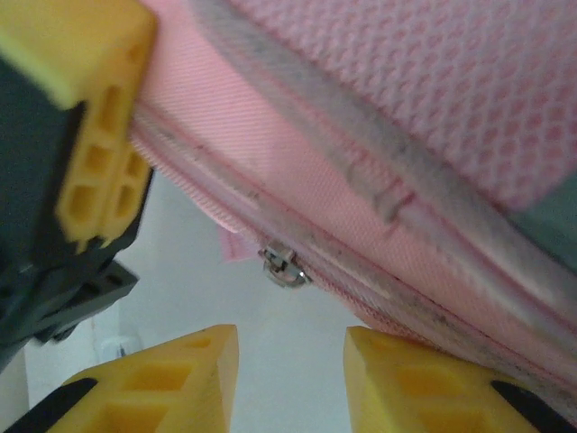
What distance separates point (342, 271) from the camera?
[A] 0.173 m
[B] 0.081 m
B
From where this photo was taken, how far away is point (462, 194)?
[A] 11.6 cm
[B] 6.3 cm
B
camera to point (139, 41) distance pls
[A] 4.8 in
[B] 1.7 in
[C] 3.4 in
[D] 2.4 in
C
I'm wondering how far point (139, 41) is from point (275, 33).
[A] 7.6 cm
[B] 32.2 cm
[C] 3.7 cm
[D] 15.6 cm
C
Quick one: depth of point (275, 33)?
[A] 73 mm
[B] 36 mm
A
